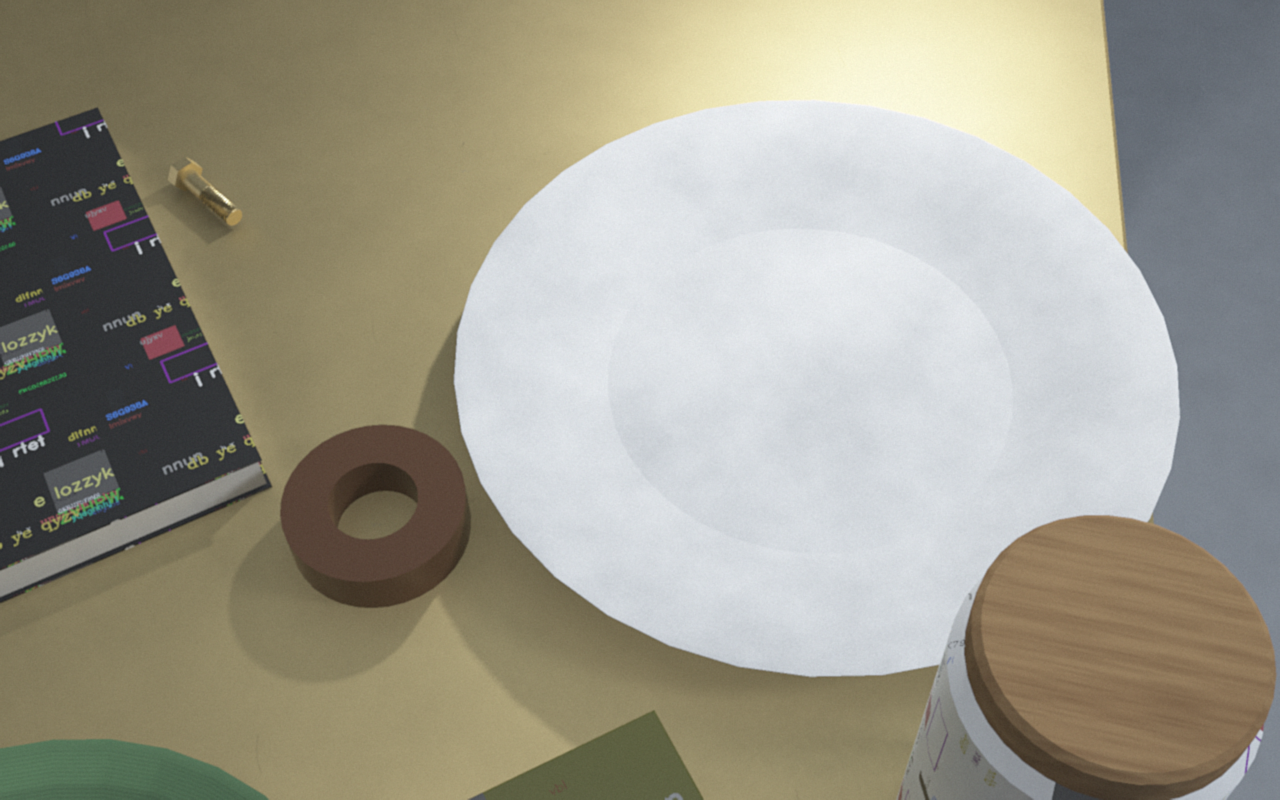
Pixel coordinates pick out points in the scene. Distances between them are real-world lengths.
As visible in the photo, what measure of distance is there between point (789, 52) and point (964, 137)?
0.349 feet

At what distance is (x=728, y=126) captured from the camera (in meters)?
0.647

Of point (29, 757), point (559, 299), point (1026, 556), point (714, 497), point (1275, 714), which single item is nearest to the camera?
point (1026, 556)

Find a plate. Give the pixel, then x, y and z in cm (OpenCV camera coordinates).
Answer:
[807,379], at (6.5, -0.8, 58.9)

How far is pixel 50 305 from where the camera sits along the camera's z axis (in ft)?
1.959

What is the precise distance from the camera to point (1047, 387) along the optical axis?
0.580 meters

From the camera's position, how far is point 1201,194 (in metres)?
1.713

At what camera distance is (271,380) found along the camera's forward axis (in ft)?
1.960

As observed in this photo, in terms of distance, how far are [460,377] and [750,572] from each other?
130 millimetres

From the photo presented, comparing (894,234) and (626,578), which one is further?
(894,234)

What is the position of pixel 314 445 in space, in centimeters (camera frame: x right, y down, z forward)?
(-12.3, 1.7, 57.9)

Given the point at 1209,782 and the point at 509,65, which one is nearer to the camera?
the point at 1209,782

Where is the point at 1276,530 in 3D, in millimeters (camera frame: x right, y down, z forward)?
(607, 125, 1457)

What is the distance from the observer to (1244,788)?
1308 mm

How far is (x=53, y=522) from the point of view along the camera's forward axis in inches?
21.20

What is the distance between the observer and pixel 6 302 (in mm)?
598

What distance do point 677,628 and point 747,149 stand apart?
0.230 metres

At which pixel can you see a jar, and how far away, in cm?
(1097,673), 35.2 cm

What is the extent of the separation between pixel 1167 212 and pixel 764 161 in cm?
118.7
